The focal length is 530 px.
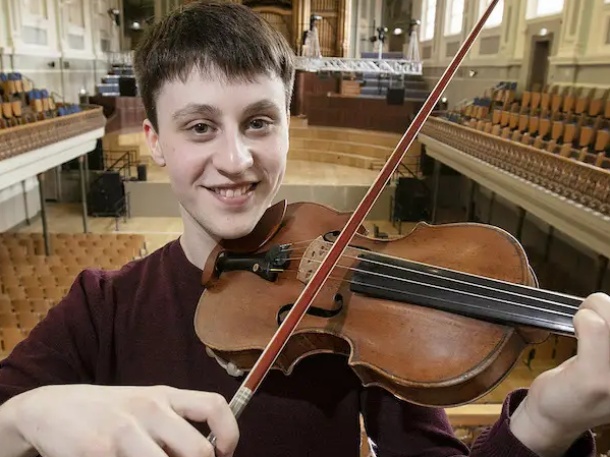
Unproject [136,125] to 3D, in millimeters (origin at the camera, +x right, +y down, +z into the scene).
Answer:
(-5202, -3131, 16300)

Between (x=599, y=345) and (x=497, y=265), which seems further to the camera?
(x=497, y=265)

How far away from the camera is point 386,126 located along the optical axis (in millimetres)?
16243

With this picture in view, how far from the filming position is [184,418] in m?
0.63

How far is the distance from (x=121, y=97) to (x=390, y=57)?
10.8m

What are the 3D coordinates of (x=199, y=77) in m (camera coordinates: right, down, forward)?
(-0.20, -0.28, 1.00)

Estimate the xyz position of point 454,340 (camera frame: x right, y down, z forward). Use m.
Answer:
(0.27, 0.20, 0.97)

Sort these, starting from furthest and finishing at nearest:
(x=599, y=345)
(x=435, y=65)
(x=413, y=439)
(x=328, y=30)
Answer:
(x=328, y=30) → (x=435, y=65) → (x=413, y=439) → (x=599, y=345)

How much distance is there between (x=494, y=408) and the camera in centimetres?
245

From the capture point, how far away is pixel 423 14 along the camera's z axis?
20.8 m

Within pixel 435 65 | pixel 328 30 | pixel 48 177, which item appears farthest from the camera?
pixel 328 30

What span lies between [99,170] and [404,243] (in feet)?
47.9

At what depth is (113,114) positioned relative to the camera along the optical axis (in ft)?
51.2

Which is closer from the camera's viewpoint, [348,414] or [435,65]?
[348,414]

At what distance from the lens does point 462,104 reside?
15.1m

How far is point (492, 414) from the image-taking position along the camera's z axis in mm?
2330

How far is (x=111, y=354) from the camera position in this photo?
1051 millimetres

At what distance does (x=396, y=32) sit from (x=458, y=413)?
21.6 meters

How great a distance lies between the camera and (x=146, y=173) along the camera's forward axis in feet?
47.1

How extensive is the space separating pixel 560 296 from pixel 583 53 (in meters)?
11.1

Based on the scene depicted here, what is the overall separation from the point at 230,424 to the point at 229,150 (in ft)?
1.75

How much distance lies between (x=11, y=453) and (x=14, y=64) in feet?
47.3
